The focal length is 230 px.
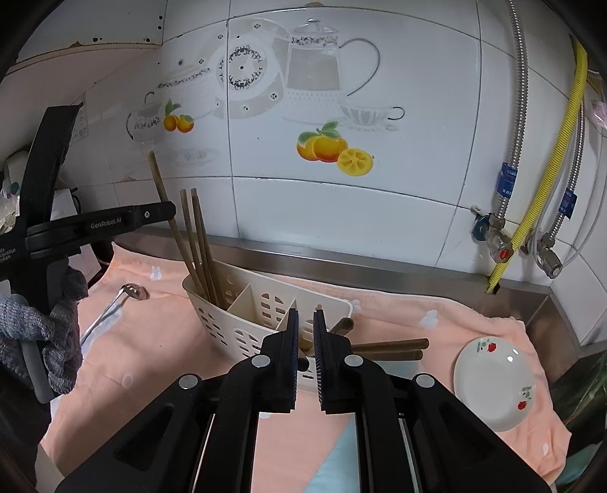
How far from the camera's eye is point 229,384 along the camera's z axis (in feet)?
0.215

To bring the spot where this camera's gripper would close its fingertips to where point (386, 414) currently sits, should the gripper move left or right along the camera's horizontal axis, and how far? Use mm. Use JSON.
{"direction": "right", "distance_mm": 23}

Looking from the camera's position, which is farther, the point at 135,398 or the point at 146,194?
the point at 146,194

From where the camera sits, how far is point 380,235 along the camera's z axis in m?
0.330

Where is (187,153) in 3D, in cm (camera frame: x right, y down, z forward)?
(-18.2, -16.7, 31.2)

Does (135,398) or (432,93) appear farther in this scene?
(135,398)

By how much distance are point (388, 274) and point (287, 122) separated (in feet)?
0.854

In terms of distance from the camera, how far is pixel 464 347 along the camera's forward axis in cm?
31.5

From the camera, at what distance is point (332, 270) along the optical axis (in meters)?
0.357

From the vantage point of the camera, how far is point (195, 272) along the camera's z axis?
0.273 metres

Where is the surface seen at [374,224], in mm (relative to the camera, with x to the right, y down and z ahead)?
(103, -48, 323)

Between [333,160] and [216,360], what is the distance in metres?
0.337

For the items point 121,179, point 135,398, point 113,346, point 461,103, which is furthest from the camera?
point 121,179

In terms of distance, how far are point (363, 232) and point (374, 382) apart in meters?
0.286

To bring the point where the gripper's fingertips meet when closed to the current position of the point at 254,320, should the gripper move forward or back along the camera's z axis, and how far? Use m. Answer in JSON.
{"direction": "forward", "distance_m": 0.184}

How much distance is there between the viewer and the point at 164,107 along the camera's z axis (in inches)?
10.50

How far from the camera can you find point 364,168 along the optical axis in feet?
0.914

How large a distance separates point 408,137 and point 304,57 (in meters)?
0.162

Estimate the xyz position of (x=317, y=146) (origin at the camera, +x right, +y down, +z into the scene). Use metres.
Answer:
(0.019, -0.142, 0.275)

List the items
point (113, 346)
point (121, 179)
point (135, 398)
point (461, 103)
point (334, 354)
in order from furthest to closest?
point (121, 179) → point (113, 346) → point (135, 398) → point (461, 103) → point (334, 354)

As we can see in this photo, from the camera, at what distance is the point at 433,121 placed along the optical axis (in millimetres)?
217

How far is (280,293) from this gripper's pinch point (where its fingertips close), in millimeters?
148

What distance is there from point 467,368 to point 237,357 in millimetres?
367

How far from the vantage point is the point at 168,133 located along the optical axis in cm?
29.5

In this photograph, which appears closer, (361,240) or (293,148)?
(293,148)

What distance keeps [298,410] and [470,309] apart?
1.065 feet

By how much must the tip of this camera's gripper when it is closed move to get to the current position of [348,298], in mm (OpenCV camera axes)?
(74, 29, 240)
